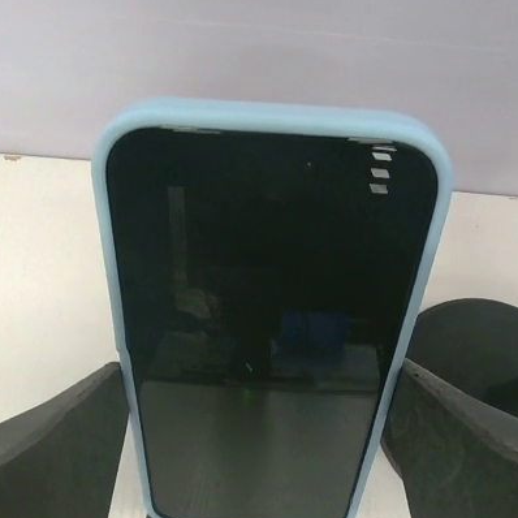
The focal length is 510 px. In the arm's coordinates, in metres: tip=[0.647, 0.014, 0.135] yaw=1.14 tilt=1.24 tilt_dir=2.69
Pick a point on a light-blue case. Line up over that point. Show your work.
Light-blue case: at (164, 111)
Going straight down, the gripper lands at: (258, 372)
Error right in the image ≈ -0.019 m
Error up in the image ≈ 0.035 m
Image right, in the arm's axes = (cos(yaw), sin(yaw)) = (cos(1.14), sin(1.14)) = (0.418, 0.909)
Image up, in the arm's axes = (-sin(yaw), cos(yaw)) = (-0.909, 0.418)
Move = error right * image right + error up * image up = -0.019 * (0.418, 0.909) + 0.035 * (-0.909, 0.418) = (-0.040, -0.003) m
Target = tip + move = (0.647, 0.014) + (-0.040, -0.003) = (0.607, 0.011) m
Distance to move = sqrt((-0.040)^2 + (-0.003)^2) = 0.040 m
Lined up before moving (within 0.02 m)? 0.040 >= 0.02, so no
